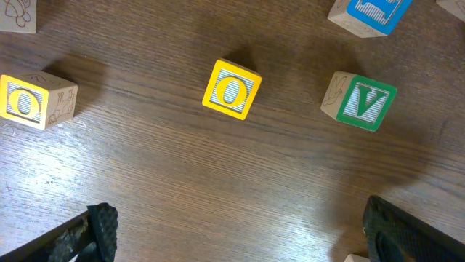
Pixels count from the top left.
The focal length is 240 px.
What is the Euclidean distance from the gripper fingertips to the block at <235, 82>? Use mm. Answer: 83
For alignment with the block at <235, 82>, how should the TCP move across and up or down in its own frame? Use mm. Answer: right 2 / up 35
